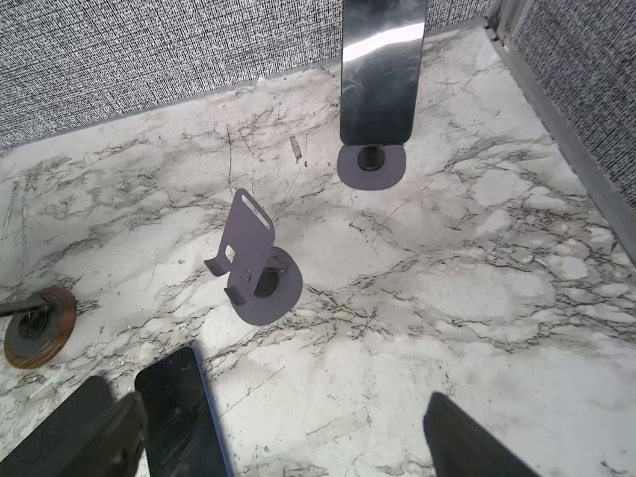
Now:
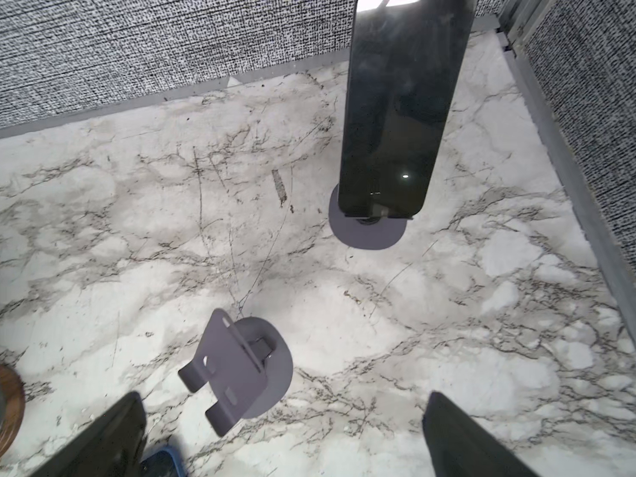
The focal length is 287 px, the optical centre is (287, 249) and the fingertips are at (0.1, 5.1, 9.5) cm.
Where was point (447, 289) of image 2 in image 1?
[443, 217]
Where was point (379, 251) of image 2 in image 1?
[381, 191]
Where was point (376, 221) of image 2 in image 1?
[378, 168]
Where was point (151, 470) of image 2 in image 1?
[175, 363]
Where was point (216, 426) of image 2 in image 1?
[233, 300]
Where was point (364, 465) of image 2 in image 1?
[366, 364]
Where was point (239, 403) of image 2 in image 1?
[252, 275]
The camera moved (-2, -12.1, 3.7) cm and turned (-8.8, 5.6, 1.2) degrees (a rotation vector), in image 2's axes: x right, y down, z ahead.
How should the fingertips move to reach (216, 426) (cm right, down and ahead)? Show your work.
Match in image 1: (233, 300)
Lens distortion: small
Corrected for the turn = (233, 300) rotated by (8.8, -5.6, -1.2) degrees = (205, 257)
Parallax in y = 257 - 426 = -169 px
Pixels from centre = 257 - 249 = 8 px
Depth = (focal length · move down - pixels from centre · move ahead) / parallax = (287 · (-12.1) - 8 · 3.7) / (-169) = (-3472.7 - 29.6) / (-169) = -3502.3 / (-169) = 20.7 cm
Right of the camera ≈ -5.1 cm
Down from the camera ≈ 12.0 cm
Offset = (right, down, depth) - fingertips = (-5.1, 12.0, 20.7) - (0.1, 5.1, 9.5) = (-5.2, 6.9, 11.2) cm
Between the fingers? no
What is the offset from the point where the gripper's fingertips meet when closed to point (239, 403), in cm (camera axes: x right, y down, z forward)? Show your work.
Match in image 1: (252, 275)
Lens distortion: small
Corrected for the turn = (252, 275) rotated by (8.8, -5.6, -1.2) degrees = (223, 232)
Parallax in y = 232 - 403 = -171 px
Pixels from centre = 232 - 249 = -17 px
Depth = (focal length · move down - pixels from centre · move ahead) / parallax = (287 · (-12.1) - (-17) · 3.7) / (-171) = (-3472.7 - (-62.9)) / (-171) = -3409.8 / (-171) = 19.9 cm
Right of the camera ≈ -3.3 cm
Down from the camera ≈ 10.0 cm
Offset = (right, down, depth) - fingertips = (-3.3, 10.0, 19.9) - (0.1, 5.1, 9.5) = (-3.4, 4.9, 10.4) cm
Between the fingers? no
